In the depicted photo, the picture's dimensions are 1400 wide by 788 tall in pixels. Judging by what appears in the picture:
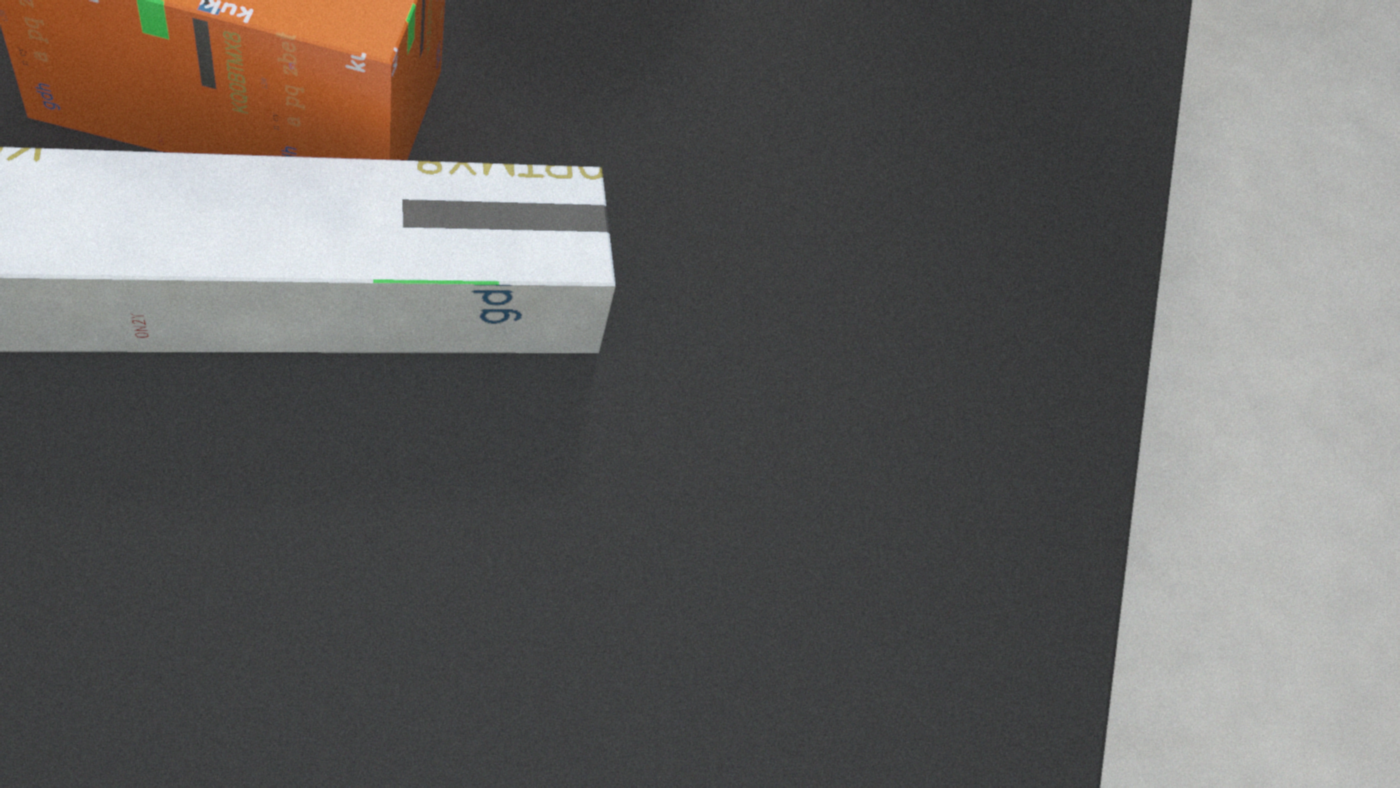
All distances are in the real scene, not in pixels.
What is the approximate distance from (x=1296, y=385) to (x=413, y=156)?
108.7 centimetres

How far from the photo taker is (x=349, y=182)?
0.423m

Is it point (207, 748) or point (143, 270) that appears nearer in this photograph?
point (207, 748)

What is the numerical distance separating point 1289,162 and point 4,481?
1.412m

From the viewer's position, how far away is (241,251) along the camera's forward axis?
403 millimetres

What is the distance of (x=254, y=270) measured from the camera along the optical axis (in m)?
0.400

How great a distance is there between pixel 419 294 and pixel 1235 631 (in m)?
0.959

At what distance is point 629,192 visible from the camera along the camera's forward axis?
49.3 centimetres

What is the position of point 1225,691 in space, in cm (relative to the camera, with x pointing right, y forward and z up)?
(43.0, 114.5, -24.3)

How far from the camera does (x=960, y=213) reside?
0.520 m

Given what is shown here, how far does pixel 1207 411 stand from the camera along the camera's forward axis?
1298 mm

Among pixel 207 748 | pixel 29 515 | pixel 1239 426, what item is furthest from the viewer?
pixel 1239 426

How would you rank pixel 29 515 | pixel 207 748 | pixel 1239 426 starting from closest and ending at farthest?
pixel 207 748 < pixel 29 515 < pixel 1239 426

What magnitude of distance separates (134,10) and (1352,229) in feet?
4.452

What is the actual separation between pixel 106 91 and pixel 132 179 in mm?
52

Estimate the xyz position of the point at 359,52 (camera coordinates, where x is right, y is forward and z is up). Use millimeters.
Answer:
(-100, 411, 100)

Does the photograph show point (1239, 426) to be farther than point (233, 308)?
Yes

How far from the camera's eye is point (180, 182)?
41.1cm

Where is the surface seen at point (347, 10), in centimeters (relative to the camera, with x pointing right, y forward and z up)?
(-10.5, 41.9, 11.5)

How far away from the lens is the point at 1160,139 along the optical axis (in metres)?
0.563

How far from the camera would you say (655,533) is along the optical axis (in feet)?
1.394

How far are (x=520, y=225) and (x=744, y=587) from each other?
5.09 inches
